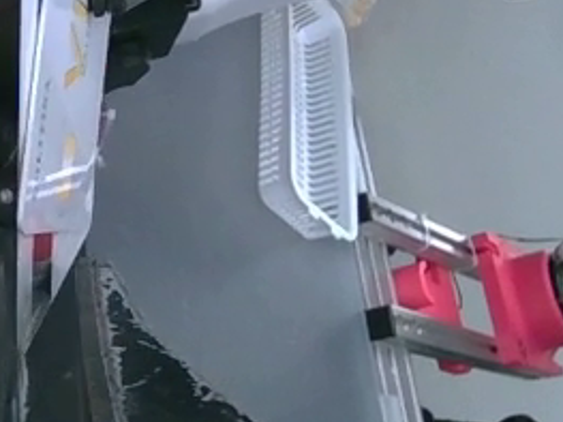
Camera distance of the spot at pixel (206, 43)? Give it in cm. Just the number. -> 80.4
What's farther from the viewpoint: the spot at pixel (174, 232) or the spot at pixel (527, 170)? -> spot at pixel (527, 170)
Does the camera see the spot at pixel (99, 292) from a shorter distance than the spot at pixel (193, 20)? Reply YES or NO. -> YES
